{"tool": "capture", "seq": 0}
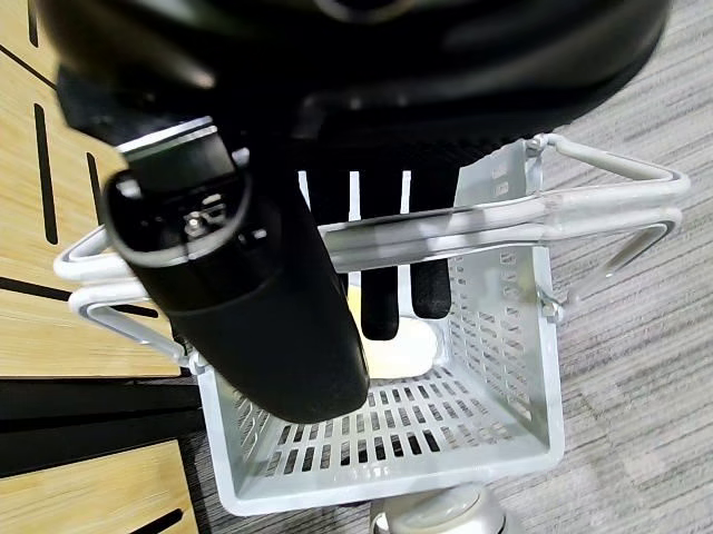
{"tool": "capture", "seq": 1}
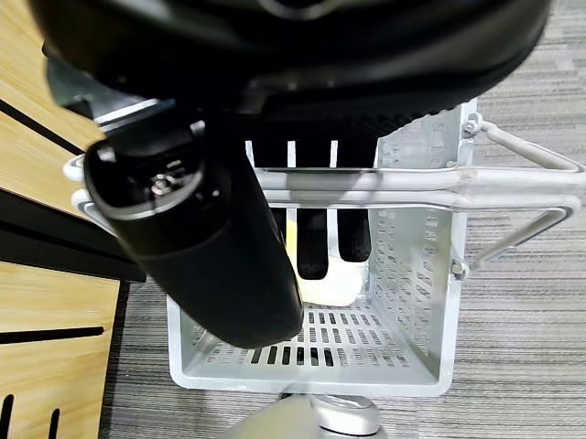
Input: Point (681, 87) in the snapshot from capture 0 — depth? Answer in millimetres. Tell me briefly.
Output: Point (681, 87) in the snapshot from capture 0 sits about 634 mm away.
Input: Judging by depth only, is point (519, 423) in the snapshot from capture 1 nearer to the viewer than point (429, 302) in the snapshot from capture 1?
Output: No.
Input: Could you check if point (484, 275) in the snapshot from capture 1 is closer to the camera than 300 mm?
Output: No.
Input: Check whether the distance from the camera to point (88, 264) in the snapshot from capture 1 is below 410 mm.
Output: No.
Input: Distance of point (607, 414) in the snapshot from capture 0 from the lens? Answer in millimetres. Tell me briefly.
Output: Somewhere near 529 mm.
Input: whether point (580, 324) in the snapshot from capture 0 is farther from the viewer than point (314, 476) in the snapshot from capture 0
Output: Yes.
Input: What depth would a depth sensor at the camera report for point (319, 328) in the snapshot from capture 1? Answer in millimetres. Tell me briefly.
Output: Estimated at 382 mm.
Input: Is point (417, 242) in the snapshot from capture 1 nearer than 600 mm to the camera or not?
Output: Yes.
